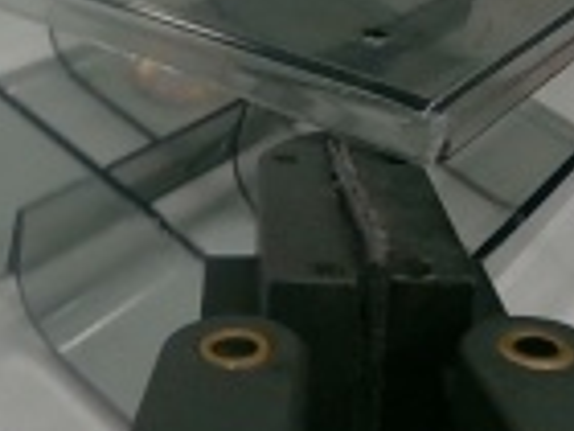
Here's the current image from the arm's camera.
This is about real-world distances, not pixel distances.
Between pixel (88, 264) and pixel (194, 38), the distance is 4.5 cm.
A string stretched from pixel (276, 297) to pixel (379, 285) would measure 0.9 cm.
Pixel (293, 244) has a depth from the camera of 8.8 cm.
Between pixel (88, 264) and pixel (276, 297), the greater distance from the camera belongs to pixel (88, 264).
